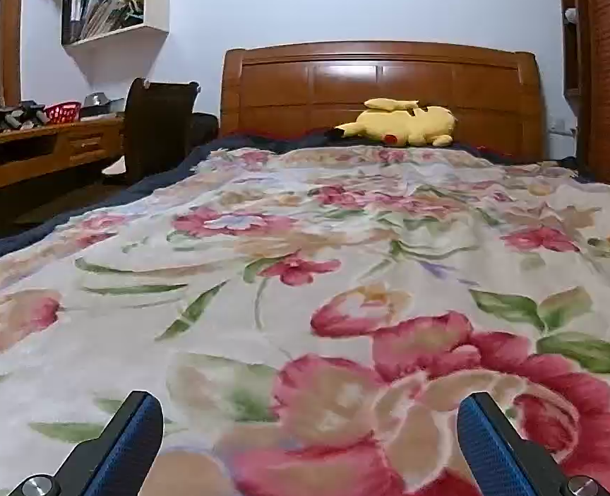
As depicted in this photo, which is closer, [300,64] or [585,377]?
[585,377]

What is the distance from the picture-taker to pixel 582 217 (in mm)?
683

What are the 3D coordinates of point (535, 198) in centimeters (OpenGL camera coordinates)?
(51.9, 12.0, -90.9)

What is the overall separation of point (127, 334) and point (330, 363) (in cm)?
18.5

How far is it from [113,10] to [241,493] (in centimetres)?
229.4

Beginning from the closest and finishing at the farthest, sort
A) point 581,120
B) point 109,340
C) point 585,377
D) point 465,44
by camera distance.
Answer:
point 585,377
point 109,340
point 581,120
point 465,44

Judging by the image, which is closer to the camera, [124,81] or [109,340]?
[109,340]

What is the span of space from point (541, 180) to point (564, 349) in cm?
99.7

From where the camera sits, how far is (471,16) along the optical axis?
1.71m

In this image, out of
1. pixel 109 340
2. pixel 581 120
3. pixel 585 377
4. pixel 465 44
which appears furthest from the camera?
pixel 465 44

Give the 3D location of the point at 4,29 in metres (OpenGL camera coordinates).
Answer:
(-1.354, 1.019, -1.486)

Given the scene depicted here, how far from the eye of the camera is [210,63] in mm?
2016

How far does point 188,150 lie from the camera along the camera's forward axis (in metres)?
1.71

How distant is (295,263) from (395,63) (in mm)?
1521

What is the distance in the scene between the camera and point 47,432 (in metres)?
0.23

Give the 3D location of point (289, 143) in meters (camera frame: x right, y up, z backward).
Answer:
(-0.062, 0.402, -1.688)

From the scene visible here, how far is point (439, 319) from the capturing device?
0.39 m

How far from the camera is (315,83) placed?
184.7 cm

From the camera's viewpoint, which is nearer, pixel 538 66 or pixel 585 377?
pixel 585 377

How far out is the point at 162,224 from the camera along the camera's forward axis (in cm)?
75.7

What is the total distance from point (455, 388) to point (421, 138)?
142.1 cm

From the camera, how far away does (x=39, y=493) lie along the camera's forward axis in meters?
0.06

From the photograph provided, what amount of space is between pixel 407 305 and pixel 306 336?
0.362 ft
